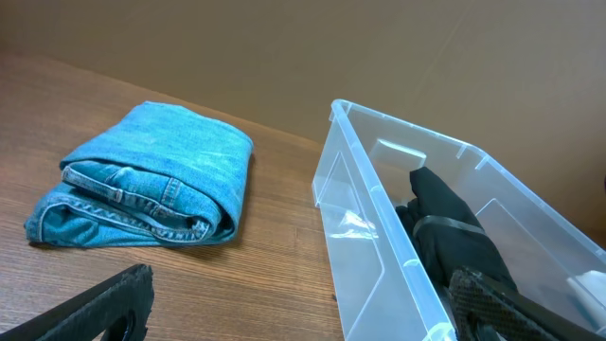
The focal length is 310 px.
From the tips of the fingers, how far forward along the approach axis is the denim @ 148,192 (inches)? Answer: 6.8 inches
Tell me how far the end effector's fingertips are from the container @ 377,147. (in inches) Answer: 16.0 inches
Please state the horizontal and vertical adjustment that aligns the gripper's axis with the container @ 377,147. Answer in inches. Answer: 4.4 inches to the right, 4.1 inches down
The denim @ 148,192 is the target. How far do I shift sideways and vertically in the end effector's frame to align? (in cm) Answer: 14.4 centimetres to the left, 7.0 centimetres down
